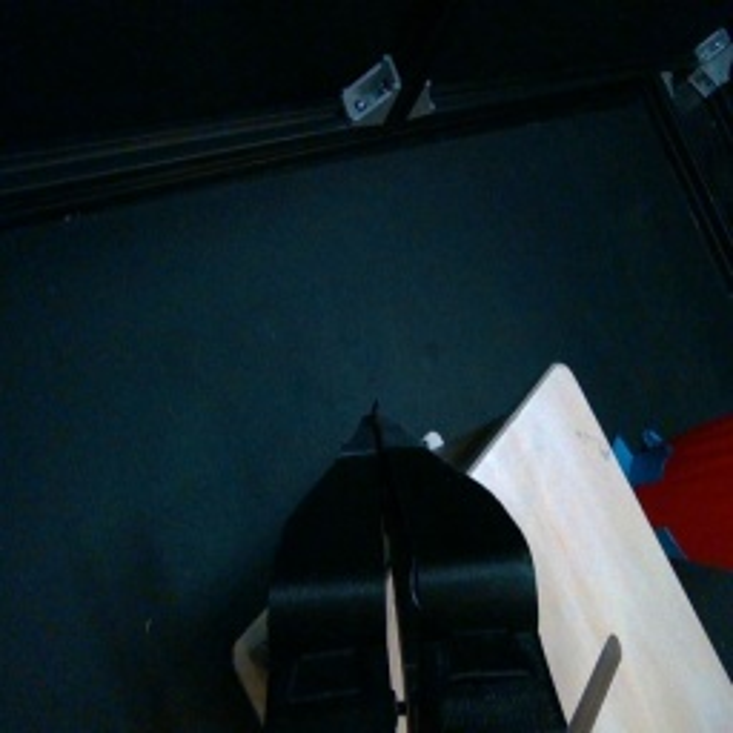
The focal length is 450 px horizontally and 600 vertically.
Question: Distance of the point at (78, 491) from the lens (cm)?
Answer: 19.0

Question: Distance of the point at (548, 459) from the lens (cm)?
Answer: 16.7

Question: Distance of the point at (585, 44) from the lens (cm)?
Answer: 39.3

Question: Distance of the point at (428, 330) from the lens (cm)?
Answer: 29.4

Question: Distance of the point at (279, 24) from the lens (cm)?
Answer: 21.9

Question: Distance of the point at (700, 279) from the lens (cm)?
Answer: 47.6

